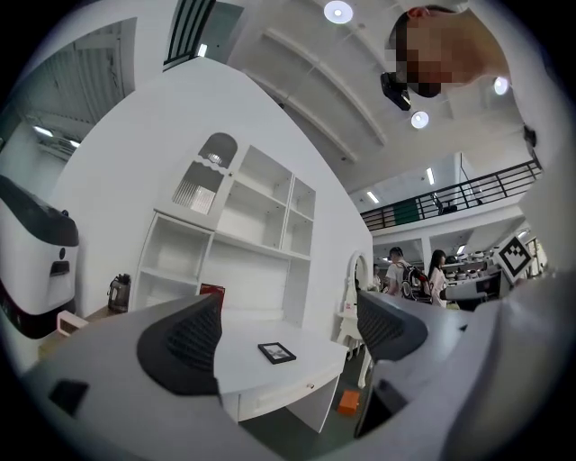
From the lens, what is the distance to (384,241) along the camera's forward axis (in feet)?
12.089

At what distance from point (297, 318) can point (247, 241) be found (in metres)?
0.674

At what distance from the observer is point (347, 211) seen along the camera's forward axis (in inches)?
79.98

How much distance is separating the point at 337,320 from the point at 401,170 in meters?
5.111

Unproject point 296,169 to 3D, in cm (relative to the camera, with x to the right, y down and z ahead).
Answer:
(7.4, -68.4, 149.3)

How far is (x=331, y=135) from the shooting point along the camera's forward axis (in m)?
4.154

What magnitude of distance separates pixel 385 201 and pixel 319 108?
12.920 feet

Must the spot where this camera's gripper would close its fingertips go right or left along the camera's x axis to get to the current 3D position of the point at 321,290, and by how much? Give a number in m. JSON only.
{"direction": "right", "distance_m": 0.322}

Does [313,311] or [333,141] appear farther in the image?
[333,141]

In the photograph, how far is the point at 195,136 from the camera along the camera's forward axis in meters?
0.844

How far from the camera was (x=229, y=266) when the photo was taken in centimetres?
88.5

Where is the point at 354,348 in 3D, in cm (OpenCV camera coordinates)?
(84.2, 158.4, 134.1)

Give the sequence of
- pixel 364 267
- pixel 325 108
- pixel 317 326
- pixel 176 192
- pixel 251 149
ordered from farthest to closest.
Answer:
pixel 325 108 → pixel 364 267 → pixel 317 326 → pixel 251 149 → pixel 176 192

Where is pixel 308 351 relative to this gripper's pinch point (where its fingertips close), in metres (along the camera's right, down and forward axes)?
(0.078, 0.533, 0.404)

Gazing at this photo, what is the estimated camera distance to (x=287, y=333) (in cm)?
71.5

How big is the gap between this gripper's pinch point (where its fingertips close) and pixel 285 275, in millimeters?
1098

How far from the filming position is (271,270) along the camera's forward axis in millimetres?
1077

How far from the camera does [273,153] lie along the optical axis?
52.28 inches

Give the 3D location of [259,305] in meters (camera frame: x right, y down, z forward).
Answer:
(-0.233, 0.590, 0.947)

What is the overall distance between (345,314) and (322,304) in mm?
315

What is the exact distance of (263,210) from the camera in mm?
1033

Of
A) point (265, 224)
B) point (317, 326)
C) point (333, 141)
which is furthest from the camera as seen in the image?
point (333, 141)

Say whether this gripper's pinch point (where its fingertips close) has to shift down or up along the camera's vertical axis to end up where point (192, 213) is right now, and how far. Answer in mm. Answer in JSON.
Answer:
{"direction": "up", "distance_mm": 121}

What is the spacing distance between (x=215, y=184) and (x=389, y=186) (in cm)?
546.2

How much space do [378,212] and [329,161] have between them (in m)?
2.750

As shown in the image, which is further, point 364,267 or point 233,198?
point 364,267

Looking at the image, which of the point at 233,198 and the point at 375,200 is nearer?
the point at 233,198
